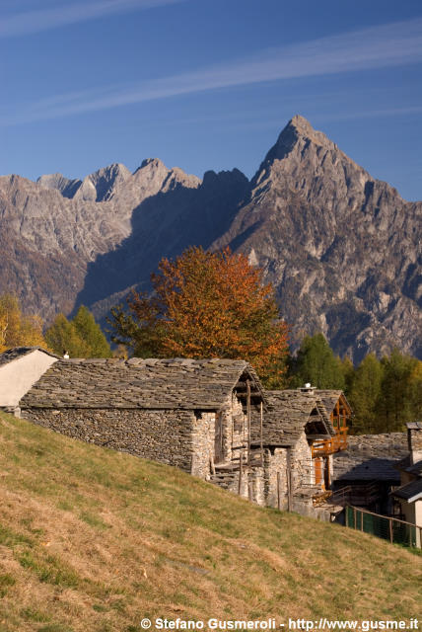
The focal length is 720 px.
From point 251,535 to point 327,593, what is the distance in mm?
3774

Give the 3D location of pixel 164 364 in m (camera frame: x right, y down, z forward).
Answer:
(-2.16, 2.25, 33.31)

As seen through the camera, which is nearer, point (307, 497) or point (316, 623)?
point (316, 623)

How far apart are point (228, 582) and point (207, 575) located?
1.58 feet

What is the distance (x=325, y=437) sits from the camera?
43719 mm

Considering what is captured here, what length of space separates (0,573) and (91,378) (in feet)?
68.3

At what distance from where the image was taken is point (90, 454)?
2439 cm

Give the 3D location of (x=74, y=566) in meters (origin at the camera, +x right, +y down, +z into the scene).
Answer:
(-2.51, 4.59, 13.25)

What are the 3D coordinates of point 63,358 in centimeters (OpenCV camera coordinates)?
(-715, 208, 3503)

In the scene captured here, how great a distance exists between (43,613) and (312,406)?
1224 inches

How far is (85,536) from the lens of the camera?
15.1 m

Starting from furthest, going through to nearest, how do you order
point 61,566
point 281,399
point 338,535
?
point 281,399
point 338,535
point 61,566

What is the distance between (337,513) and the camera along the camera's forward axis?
42.8 meters

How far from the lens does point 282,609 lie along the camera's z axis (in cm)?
1548

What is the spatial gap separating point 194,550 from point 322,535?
30.1 ft

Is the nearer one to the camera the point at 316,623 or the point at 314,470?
the point at 316,623

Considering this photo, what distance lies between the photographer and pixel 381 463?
181ft

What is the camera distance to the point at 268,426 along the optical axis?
3947cm

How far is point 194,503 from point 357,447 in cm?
3685

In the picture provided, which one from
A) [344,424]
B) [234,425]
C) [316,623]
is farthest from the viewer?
[344,424]

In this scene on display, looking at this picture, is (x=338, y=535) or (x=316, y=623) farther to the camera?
(x=338, y=535)

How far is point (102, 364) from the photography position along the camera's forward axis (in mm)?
33625

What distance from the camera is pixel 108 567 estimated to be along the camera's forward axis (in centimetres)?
1399
